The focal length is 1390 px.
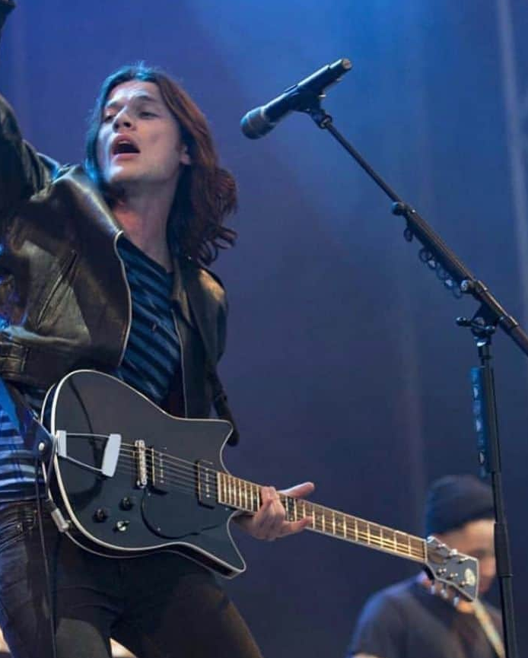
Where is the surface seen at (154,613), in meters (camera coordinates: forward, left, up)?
(2.70, 0.21, -0.55)

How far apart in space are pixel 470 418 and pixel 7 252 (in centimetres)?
527

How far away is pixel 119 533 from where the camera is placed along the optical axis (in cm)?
261

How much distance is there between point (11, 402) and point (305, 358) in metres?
5.06

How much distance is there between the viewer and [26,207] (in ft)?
9.26

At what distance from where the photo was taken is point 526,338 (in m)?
3.20

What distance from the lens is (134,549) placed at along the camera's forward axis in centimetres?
261

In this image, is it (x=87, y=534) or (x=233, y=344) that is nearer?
(x=87, y=534)

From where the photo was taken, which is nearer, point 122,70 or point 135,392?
point 135,392

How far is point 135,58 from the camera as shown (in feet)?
22.4

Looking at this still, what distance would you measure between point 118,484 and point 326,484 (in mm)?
4990

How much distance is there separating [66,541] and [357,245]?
17.5ft

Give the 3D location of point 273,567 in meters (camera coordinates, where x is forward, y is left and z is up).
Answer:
(7.57, -0.05, -1.29)

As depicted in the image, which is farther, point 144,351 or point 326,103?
point 326,103

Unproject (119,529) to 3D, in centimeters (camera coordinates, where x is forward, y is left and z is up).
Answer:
(261, 27, -38)

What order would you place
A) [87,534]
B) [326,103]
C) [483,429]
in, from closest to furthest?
[87,534] < [483,429] < [326,103]

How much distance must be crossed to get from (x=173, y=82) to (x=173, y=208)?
0.98ft

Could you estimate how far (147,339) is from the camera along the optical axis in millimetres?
2915

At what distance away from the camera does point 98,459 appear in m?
2.63

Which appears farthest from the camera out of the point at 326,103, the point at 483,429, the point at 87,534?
the point at 326,103

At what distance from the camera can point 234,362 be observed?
766 cm

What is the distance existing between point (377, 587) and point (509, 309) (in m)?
1.67

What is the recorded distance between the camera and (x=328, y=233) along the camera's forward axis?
25.4 ft
